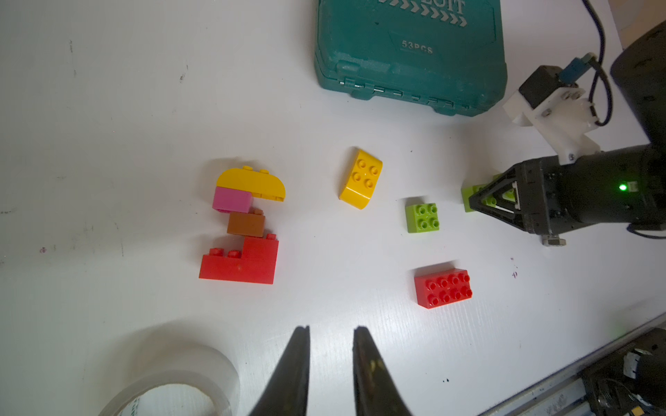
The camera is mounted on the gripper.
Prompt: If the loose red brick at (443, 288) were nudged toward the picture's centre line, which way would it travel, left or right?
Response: Left

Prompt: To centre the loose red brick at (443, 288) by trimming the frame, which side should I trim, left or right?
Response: Left

